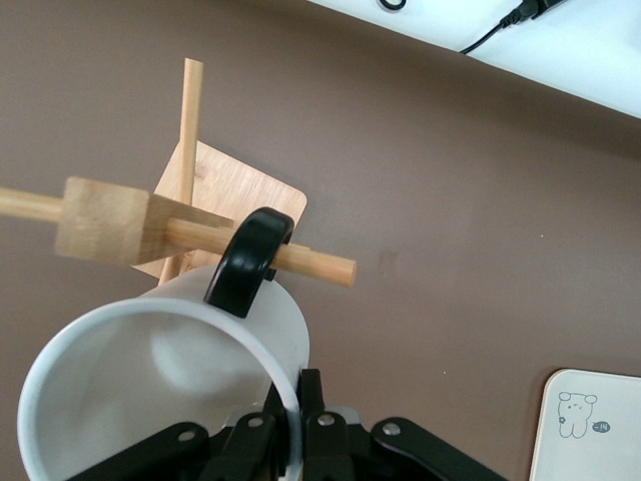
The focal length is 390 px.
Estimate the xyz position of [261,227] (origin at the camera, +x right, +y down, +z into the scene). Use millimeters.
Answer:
(-21, -6, 133)

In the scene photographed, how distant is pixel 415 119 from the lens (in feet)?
1.60

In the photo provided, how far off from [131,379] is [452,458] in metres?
0.15

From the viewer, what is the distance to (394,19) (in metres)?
0.49

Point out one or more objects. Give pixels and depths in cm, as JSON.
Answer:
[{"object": "black handle", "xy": [245, 263], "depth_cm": 12.8}]

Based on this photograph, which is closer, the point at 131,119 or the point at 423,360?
the point at 131,119

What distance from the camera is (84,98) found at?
43.1cm

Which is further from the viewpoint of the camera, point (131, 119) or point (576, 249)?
point (576, 249)

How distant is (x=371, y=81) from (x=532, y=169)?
0.24 m

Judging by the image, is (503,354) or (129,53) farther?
(503,354)

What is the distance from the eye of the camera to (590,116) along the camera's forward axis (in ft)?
1.73

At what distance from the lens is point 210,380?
7.96 inches

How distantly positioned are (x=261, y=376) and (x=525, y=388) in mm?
458

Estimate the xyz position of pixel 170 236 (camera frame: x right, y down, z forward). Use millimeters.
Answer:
(-61, -3, 156)

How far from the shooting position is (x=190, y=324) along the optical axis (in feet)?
0.67

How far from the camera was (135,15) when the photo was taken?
43.7 cm

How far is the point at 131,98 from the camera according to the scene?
0.44 m

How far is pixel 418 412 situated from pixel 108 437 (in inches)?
16.46
